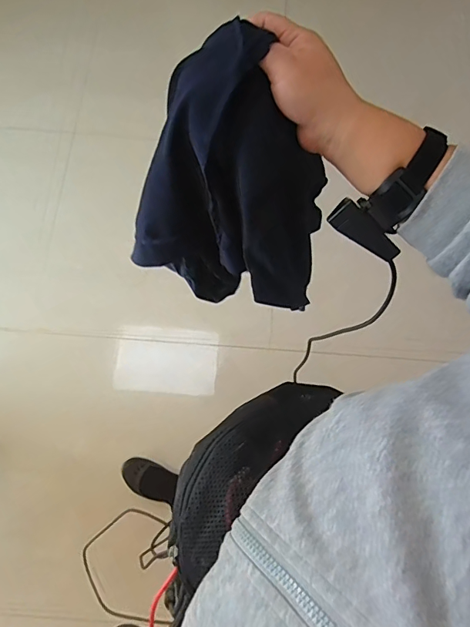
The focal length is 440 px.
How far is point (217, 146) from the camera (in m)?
0.408
